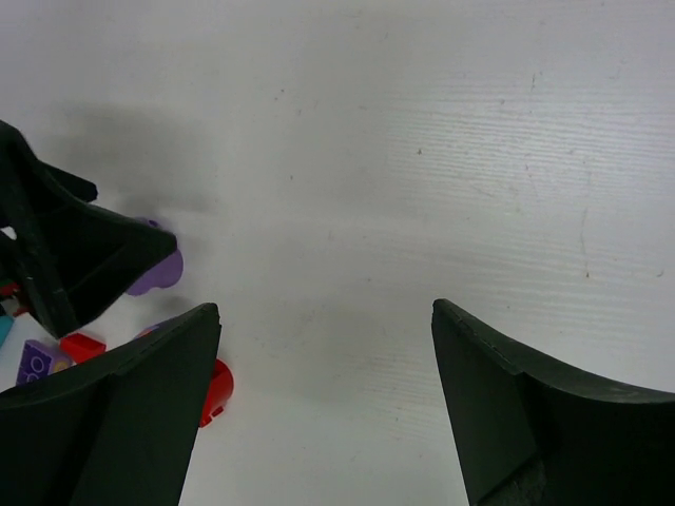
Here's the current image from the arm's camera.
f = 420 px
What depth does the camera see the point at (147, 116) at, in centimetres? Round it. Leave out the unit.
31

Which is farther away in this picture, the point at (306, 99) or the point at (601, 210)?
point at (306, 99)

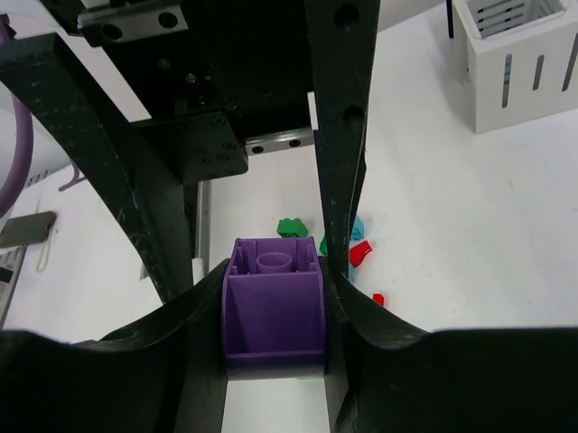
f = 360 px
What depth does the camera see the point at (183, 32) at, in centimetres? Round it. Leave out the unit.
13

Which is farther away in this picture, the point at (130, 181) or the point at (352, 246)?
point at (352, 246)

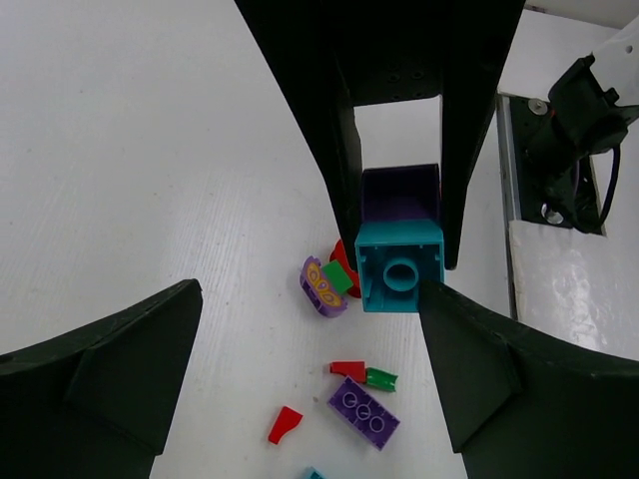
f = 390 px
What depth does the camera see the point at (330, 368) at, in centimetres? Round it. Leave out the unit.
38

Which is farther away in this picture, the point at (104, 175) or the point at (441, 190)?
point at (104, 175)

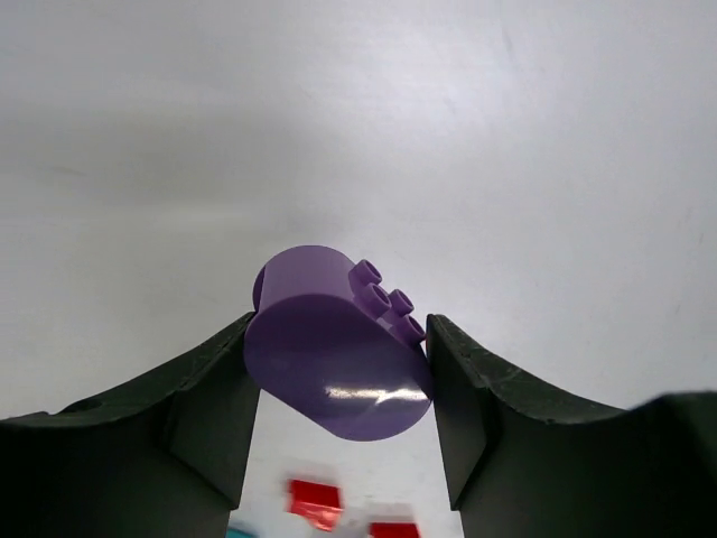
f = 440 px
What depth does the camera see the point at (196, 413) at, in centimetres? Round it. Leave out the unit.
9

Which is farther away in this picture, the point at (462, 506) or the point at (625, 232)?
point at (625, 232)

